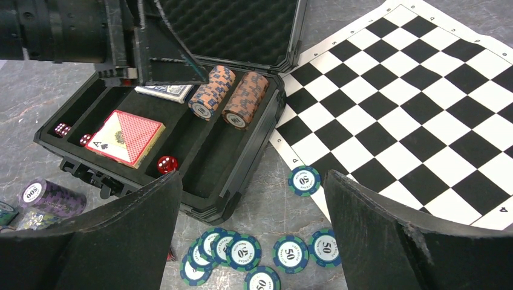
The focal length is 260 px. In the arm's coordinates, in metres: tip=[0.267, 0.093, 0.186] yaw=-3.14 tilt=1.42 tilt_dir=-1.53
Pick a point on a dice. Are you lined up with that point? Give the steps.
Dice: at (86, 137)
Spot straight below the gripper: (290, 235)
Offset right in the picture ≈ -0.275 m
Offset up in the picture ≈ 0.135 m
Picture right, in the arm's axes = (cos(yaw), sin(yaw)) = (cos(-3.14), sin(-3.14)) = (-1.000, -0.002)
Picture up, in the arm's axes = (-sin(yaw), cos(yaw)) = (0.002, -1.000)
Move = offset right · picture right + offset up · picture up = -0.275 · (-1.000, -0.002) + 0.135 · (0.002, -1.000) = (0.275, -0.134) m
Goal = tip + move = (0.267, 0.093) + (0.275, -0.134) = (0.542, -0.041) m
Length of the move = √(0.275² + (-0.134)²) = 0.306 m
Lined up (within 0.02 m)? 0.306 ≥ 0.02, so no
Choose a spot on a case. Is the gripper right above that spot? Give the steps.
Case: at (239, 34)
Spot straight below the gripper: (290, 235)
Offset right in the picture ≈ -0.049 m
Offset up in the picture ≈ 0.277 m
Picture right, in the arm's axes = (cos(yaw), sin(yaw)) = (cos(-3.14), sin(-3.14)) = (-1.000, -0.002)
Picture up, in the arm's axes = (-sin(yaw), cos(yaw)) = (0.002, -1.000)
Move = offset right · picture right + offset up · picture up = -0.049 · (-1.000, -0.002) + 0.277 · (0.002, -1.000) = (0.050, -0.277) m
Goal = tip + move = (0.267, 0.093) + (0.050, -0.277) = (0.317, -0.184) m
Length of the move = √(0.050² + (-0.277)²) = 0.281 m
Lined up (within 0.02 m)? 0.281 ≥ 0.02, so no
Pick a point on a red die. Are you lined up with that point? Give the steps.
Red die: at (168, 163)
Spot straight below the gripper: (290, 235)
Offset right in the picture ≈ -0.135 m
Offset up in the picture ≈ 0.079 m
Picture right, in the arm's axes = (cos(yaw), sin(yaw)) = (cos(-3.14), sin(-3.14)) = (-1.000, -0.002)
Picture up, in the arm's axes = (-sin(yaw), cos(yaw)) = (0.002, -1.000)
Move = offset right · picture right + offset up · picture up = -0.135 · (-1.000, -0.002) + 0.079 · (0.002, -1.000) = (0.135, -0.079) m
Goal = tip + move = (0.267, 0.093) + (0.135, -0.079) = (0.402, 0.014) m
Length of the move = √(0.135² + (-0.079)²) = 0.156 m
Lined up (within 0.02 m)? 0.156 ≥ 0.02, so no
